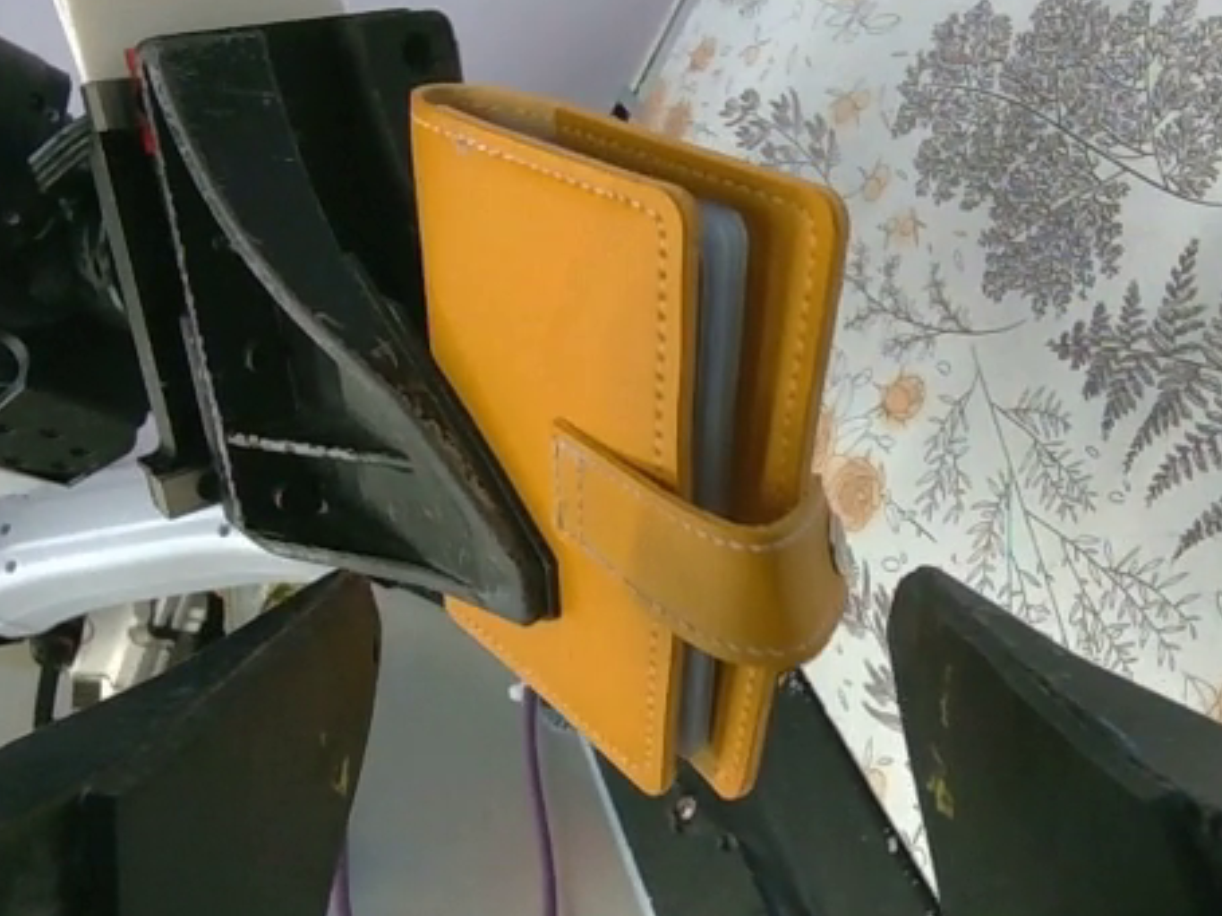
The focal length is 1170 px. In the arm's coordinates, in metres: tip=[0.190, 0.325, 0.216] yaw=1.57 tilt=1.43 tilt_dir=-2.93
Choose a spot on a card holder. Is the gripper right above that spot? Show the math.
Card holder: pixel (559, 194)
Going straight down, the gripper lands at: (728, 609)
Gap right in the picture ≈ 0.006 m (measured parallel to the ground, though from here the point appears left of the landing spot)
Gap up in the picture ≈ 0.052 m
Picture right, in the arm's axes = (cos(yaw), sin(yaw)) = (cos(1.57), sin(1.57)) = (0.001, 1.000)
Picture up, in the arm's axes = (-sin(yaw), cos(yaw)) = (-1.000, 0.001)
Move = gap right * picture right + gap up * picture up = 0.006 * (0.001, 1.000) + 0.052 * (-1.000, 0.001) = (-0.052, 0.006) m
New position = tip + move = (0.190, 0.325) + (-0.052, 0.006) = (0.138, 0.331) m
Distance to move = sqrt((-0.052)^2 + 0.006^2) = 0.052 m
Lined up (within 0.02 m)? 0.052 >= 0.02, so no
